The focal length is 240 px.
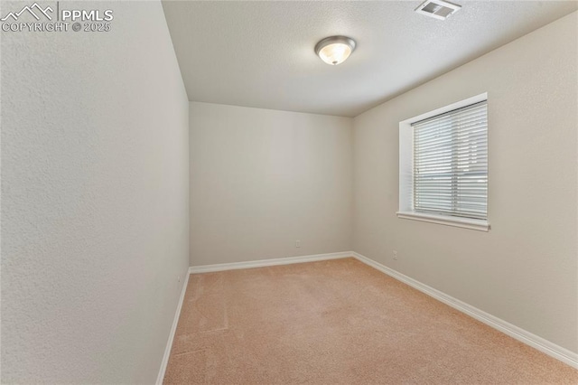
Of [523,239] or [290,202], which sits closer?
[523,239]

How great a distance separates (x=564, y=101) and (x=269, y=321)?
3055mm

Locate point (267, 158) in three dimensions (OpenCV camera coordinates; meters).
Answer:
(-0.35, -0.56, 4.05)

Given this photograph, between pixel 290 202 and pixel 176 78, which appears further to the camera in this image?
pixel 290 202

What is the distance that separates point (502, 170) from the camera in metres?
2.25

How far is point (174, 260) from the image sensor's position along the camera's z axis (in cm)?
230

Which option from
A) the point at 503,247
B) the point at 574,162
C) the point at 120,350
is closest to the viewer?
the point at 120,350

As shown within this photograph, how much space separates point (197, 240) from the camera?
12.2ft

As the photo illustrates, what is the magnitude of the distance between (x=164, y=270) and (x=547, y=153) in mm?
3136

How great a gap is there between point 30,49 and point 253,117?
141 inches

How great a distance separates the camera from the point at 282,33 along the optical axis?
2039 millimetres

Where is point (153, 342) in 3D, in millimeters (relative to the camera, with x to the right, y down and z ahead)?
(-814, 906, 1469)

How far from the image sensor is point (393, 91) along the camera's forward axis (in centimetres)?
330

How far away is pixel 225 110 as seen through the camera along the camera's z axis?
12.6 feet

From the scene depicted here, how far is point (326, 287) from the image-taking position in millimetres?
3152

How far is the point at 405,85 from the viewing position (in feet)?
10.1

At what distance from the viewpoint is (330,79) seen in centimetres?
291

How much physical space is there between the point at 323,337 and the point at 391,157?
2.64 meters

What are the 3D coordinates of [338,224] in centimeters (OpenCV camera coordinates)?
(91, 59, 450)

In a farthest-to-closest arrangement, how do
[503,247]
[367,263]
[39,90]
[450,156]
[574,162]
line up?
[367,263] → [450,156] → [503,247] → [574,162] → [39,90]

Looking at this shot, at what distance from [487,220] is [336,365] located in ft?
6.47

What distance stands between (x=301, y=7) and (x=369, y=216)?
317 centimetres
